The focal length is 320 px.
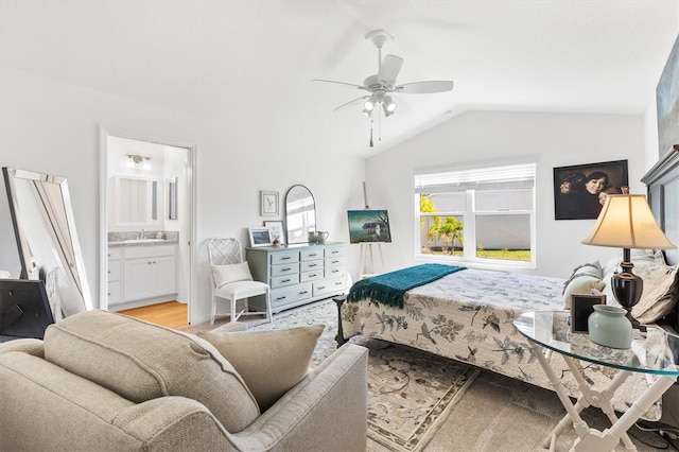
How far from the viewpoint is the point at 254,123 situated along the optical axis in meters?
4.13

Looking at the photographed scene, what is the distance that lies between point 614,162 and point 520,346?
289cm

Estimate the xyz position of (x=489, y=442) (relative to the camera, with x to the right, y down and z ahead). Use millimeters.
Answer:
(810, 1171, 1741)

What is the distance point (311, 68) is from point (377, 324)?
8.23 ft

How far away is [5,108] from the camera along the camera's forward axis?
2520 millimetres

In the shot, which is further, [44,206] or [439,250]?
[439,250]

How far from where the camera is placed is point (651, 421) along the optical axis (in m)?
1.76

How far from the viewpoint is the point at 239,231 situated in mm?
4188

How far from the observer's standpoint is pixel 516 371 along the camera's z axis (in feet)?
6.88

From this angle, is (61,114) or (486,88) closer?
(61,114)

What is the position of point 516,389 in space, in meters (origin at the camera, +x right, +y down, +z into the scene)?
(1.25, 1.16, 2.28)

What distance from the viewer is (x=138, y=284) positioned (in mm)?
4434

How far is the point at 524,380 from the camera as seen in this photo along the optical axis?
2.07 m

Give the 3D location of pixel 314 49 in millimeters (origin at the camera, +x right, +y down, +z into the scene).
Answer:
(-226, -1601, 2924)

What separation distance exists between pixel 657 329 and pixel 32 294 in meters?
3.36

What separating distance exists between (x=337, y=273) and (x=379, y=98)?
2.86 meters

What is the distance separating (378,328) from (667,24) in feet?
9.13

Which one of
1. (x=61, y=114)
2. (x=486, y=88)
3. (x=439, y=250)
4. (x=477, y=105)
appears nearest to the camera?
(x=61, y=114)

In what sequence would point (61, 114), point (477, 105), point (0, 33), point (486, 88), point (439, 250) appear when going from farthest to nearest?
point (439, 250)
point (477, 105)
point (486, 88)
point (61, 114)
point (0, 33)

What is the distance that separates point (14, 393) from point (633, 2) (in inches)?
126

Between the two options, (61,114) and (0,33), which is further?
(61,114)

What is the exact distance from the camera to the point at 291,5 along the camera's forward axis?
2.38 meters

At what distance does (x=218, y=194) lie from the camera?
395cm
